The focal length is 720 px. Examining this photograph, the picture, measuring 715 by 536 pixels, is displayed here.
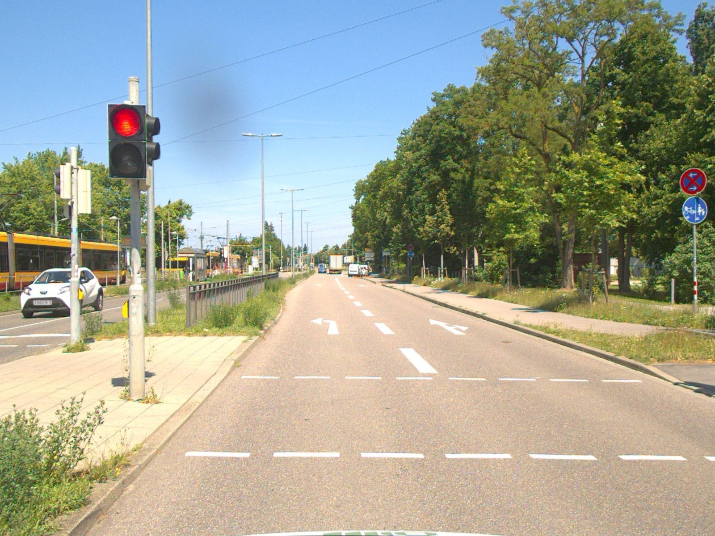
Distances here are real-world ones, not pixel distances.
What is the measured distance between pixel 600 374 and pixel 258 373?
15.9 ft

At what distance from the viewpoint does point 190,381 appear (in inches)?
355

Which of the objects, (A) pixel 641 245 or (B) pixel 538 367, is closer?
(B) pixel 538 367

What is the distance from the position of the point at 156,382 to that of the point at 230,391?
3.34 feet

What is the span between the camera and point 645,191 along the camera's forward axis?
33336mm

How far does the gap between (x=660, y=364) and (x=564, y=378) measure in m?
1.82

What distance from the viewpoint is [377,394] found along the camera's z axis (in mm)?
8482

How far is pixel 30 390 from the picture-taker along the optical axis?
8.10m

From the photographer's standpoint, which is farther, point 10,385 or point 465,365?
point 465,365

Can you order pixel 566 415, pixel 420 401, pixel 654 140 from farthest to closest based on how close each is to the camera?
1. pixel 654 140
2. pixel 420 401
3. pixel 566 415

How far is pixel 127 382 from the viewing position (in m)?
8.82

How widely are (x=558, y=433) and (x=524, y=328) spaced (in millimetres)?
10938

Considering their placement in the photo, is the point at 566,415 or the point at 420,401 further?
the point at 420,401

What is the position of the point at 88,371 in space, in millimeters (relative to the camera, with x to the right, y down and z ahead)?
(-3569, 1314, 9517)

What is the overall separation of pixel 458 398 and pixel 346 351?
15.1ft

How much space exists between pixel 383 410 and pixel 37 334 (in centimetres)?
1197

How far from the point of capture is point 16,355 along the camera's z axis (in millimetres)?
12847

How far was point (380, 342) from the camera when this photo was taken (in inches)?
568

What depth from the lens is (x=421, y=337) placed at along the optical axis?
15.4 meters

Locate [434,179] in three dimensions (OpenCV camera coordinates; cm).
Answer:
(622, -687, 5878)

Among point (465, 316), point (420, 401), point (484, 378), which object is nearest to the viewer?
point (420, 401)

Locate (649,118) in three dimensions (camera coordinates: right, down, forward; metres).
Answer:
(14.69, -7.18, 36.60)

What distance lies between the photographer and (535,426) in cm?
702
